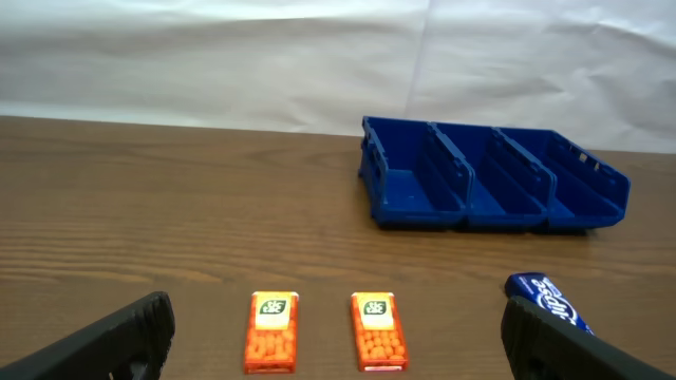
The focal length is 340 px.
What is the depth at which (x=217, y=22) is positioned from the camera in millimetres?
504

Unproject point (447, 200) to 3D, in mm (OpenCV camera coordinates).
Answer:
(139, 11, 407)

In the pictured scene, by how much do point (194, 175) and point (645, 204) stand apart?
668mm

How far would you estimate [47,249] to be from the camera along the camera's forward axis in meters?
0.322

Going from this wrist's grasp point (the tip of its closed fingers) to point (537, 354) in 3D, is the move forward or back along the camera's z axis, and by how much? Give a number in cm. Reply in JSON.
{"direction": "back", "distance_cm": 2.2}

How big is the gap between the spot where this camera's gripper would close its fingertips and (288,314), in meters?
0.188

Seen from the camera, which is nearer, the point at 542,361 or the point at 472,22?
the point at 542,361

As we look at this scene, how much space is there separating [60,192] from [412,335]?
417 mm

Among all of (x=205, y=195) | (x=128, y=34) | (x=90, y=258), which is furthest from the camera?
(x=128, y=34)

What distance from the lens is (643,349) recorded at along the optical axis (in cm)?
29.7

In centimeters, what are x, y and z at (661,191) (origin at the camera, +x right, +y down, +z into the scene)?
(54.7, 0.1, 56.1)

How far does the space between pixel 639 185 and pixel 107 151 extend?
0.848 metres

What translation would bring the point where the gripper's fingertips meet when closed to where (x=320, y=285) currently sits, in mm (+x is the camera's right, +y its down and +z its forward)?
(-10, 53, 224)

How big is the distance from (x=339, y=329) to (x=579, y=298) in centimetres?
24.8

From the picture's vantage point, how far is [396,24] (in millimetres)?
517

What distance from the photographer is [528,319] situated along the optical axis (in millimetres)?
80

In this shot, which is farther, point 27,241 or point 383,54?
point 383,54

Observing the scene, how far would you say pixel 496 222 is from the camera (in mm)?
397

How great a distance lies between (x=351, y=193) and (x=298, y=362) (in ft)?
0.803

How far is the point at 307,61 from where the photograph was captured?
53.8 cm

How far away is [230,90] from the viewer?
55.8 centimetres

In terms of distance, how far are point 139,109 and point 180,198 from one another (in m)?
0.252

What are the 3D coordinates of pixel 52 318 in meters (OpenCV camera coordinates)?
(-0.216, 0.099, 0.264)

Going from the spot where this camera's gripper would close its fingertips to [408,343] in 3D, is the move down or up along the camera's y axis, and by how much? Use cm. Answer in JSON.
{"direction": "down", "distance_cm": 8.9}

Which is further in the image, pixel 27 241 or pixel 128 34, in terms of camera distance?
pixel 128 34

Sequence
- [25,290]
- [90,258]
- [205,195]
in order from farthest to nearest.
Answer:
[205,195], [90,258], [25,290]

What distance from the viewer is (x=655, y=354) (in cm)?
29.4
